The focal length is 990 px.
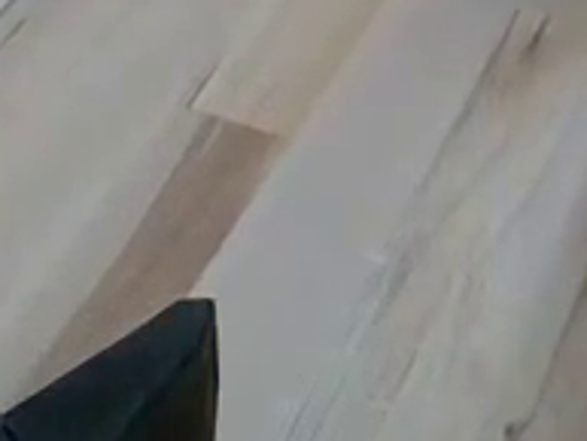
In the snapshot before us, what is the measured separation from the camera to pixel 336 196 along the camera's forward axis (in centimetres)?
29.1

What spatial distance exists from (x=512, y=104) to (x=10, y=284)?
0.159 meters

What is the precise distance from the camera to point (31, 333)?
280 mm

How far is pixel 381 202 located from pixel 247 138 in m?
0.050

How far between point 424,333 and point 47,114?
149 mm

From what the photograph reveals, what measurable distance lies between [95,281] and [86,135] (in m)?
0.057

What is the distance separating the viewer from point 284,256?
282 mm

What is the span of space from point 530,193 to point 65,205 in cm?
14.0

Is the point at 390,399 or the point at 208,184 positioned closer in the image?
the point at 390,399

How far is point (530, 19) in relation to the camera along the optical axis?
0.320m

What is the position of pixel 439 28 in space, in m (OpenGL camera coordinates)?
(0.049, 0.064, -0.324)

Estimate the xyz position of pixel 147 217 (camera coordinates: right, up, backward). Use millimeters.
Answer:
(-43, 1, -297)

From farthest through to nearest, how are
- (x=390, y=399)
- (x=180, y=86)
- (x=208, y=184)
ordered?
1. (x=180, y=86)
2. (x=208, y=184)
3. (x=390, y=399)

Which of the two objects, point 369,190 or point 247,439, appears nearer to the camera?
point 247,439

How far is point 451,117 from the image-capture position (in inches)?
11.86

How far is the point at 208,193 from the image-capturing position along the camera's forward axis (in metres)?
0.299

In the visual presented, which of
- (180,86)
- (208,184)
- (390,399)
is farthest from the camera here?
(180,86)

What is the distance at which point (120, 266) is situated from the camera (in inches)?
11.36

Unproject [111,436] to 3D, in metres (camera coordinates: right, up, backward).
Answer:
(-0.013, -0.016, -0.074)

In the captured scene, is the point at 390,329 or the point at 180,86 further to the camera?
the point at 180,86

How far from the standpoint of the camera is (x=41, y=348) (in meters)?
0.277

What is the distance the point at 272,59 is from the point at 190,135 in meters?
0.039

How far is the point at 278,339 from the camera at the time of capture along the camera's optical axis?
0.267 meters
